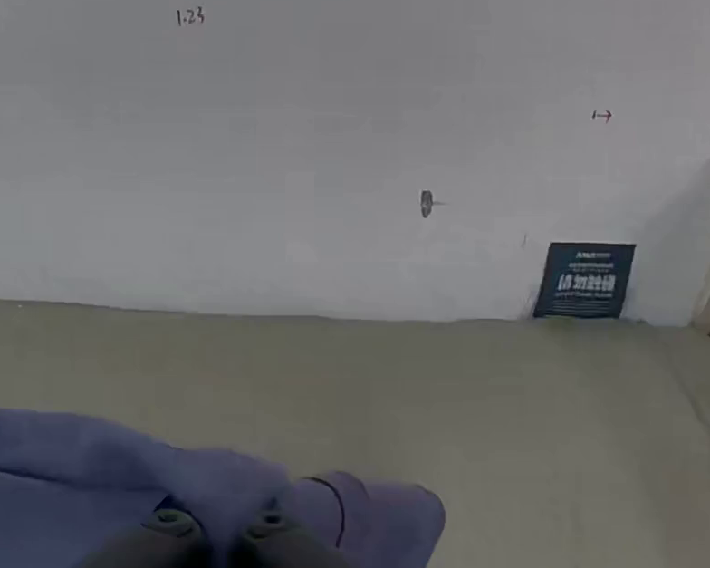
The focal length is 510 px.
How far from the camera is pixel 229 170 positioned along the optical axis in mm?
730

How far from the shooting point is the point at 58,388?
0.620 meters

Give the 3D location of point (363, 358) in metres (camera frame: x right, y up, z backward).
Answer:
(0.014, -0.107, -0.748)

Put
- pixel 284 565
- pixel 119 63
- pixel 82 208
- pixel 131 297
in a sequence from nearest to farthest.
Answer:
1. pixel 284 565
2. pixel 119 63
3. pixel 82 208
4. pixel 131 297

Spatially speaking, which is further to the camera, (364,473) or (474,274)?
(474,274)

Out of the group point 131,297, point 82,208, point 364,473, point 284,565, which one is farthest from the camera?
point 131,297

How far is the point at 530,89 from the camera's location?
2.284ft

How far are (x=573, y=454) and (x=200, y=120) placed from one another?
2.200 ft

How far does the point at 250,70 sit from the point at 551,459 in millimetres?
637

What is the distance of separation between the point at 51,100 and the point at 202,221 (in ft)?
1.007

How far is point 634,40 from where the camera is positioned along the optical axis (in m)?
0.658

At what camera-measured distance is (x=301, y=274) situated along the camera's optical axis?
32.51 inches

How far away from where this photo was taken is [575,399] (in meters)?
0.686

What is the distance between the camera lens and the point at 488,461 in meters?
0.591

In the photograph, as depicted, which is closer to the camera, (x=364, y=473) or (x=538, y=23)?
(x=364, y=473)

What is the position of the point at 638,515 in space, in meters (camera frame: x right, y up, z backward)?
(0.340, -0.260, -0.512)

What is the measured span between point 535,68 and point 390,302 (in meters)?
0.430

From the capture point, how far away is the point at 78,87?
64.1cm

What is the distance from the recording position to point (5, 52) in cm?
59.7

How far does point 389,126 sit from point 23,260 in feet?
2.200

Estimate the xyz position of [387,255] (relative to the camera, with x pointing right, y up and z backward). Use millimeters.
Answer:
(52, 45, -818)

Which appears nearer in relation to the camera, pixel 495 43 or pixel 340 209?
pixel 495 43

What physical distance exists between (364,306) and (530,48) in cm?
47.8
